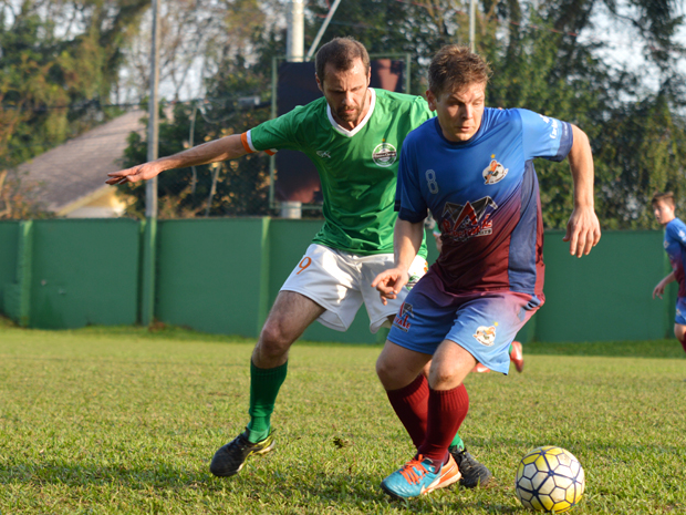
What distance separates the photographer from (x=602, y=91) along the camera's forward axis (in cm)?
3532

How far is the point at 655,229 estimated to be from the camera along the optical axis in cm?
2735

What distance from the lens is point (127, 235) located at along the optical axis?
3193 cm

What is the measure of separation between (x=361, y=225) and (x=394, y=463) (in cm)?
133

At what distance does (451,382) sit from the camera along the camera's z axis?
20.4 feet

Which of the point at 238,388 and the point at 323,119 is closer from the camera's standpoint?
the point at 323,119

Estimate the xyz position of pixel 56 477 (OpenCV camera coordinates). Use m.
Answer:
(-1.34, 1.03, 6.95)

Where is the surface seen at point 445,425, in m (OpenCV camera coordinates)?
(0.44, 0.72, 6.37)

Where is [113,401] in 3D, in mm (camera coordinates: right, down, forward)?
(-1850, 1159, 11936)

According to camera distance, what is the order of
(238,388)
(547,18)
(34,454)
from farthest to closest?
1. (547,18)
2. (238,388)
3. (34,454)

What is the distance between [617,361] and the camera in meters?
22.4

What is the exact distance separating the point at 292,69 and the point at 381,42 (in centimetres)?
780

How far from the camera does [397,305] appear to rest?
788cm

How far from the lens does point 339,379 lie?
50.3 feet

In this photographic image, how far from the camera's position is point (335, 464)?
7469 millimetres

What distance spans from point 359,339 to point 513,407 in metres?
16.6

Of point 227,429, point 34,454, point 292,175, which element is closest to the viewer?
point 34,454

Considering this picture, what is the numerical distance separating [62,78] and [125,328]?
33.9 m

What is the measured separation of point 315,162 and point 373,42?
27764 millimetres

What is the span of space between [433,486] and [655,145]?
25.1m

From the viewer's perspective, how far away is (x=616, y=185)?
30035 mm

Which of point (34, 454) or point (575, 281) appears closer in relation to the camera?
point (34, 454)

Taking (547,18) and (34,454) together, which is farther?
(547,18)
